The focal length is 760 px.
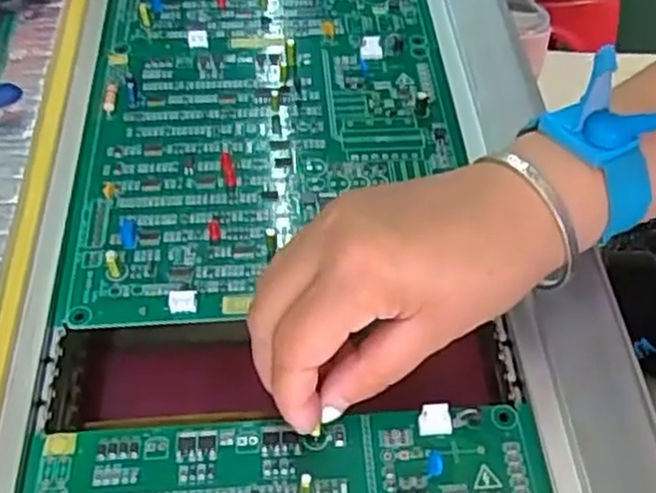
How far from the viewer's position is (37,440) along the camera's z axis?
11.30 inches

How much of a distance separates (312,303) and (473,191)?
0.074 metres

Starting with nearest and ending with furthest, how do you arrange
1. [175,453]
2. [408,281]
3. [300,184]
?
[408,281], [175,453], [300,184]

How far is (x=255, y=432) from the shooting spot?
289 mm

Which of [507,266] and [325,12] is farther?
[325,12]

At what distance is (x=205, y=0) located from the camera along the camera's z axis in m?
0.462

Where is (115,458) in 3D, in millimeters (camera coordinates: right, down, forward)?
(-79, 78, 282)

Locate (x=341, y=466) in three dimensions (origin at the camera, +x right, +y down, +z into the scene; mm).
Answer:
(5, 82, 281)

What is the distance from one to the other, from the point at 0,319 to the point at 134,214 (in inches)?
3.16

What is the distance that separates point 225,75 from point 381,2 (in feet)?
0.375

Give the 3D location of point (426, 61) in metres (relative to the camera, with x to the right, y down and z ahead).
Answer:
(0.056, -0.106, 0.431)

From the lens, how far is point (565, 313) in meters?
0.311

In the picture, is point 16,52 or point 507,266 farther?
point 16,52

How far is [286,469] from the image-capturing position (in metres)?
0.281

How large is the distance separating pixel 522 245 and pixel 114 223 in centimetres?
19.0

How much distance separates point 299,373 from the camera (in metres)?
0.257

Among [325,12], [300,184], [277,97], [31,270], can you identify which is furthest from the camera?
[325,12]

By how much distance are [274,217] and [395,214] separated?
0.352ft

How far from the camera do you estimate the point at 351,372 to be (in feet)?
0.893

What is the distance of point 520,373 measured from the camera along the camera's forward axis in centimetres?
31.0

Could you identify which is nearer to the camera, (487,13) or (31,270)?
(31,270)

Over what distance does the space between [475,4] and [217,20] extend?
0.500 ft

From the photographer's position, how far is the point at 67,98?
39.1 cm
